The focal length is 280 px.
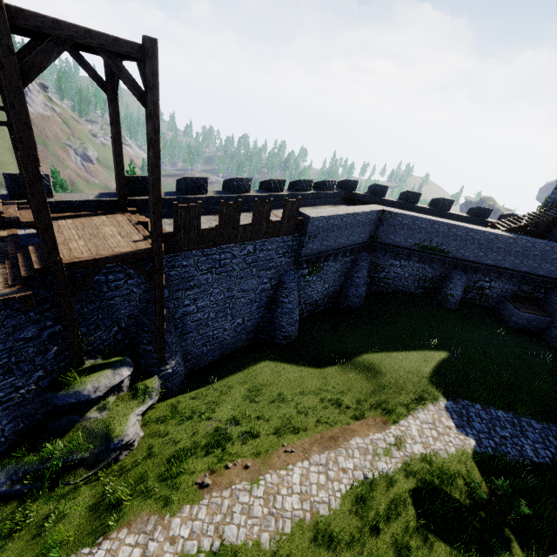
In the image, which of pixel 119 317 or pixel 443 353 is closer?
pixel 119 317

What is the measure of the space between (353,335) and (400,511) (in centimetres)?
1152

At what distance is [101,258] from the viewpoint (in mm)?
8992

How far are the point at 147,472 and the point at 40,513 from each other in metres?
3.08

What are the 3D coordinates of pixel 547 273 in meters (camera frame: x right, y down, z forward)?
(21.99, -0.39, 22.73)

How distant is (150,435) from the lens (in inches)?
455

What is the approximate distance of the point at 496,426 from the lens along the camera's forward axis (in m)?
13.9

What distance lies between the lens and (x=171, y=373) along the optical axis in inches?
532

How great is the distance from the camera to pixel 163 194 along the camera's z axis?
14.4 meters

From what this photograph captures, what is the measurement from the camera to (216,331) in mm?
16312

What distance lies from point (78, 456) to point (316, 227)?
15.0 m

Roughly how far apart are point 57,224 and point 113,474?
30.8ft

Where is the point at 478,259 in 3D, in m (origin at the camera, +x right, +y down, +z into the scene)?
(16.18, -1.52, 22.56)

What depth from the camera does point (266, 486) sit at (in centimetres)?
984

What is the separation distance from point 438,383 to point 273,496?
36.9 feet

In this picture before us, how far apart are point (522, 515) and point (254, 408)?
11.2 metres

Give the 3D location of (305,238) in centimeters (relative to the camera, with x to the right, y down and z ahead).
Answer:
(165, -238, 1675)

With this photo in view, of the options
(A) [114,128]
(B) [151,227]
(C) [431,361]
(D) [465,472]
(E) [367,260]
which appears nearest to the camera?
(B) [151,227]

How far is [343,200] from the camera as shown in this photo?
24.6 metres

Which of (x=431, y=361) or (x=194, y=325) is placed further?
(x=431, y=361)

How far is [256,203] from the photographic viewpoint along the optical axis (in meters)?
13.4

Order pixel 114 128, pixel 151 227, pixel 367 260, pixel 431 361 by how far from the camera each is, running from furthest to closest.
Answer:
pixel 367 260 → pixel 431 361 → pixel 114 128 → pixel 151 227

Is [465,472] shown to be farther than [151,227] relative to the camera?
Yes
